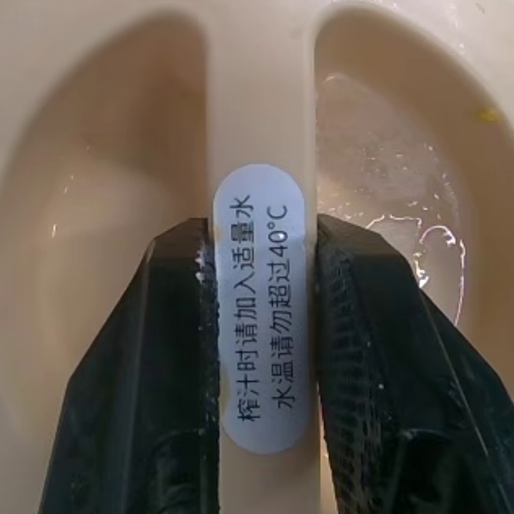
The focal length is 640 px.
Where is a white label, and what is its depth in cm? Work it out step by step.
Pixel: (257, 202)
Edge pixels: (257, 164), (266, 452)
Span in the image = √((266 - 257)² + (452 - 164)²) = 288 px
Real span ≈ 4.0 cm
Distance = focal length × real span / span in the image = 640 × 4.0 / 288 = 8.9 cm
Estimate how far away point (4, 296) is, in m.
0.105
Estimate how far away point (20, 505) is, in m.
0.096
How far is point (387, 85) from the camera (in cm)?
11.6
